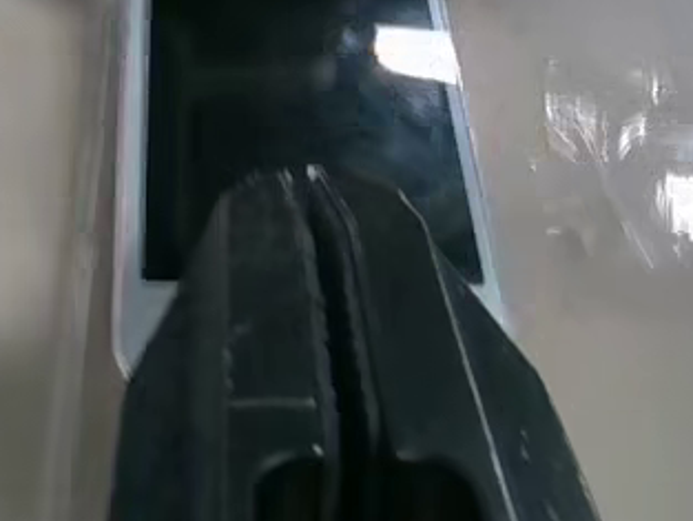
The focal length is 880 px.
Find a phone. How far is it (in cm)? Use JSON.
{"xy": [288, 41], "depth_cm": 14.1}
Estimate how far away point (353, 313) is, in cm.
6.8
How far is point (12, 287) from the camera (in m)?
0.13
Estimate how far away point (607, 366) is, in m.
0.13
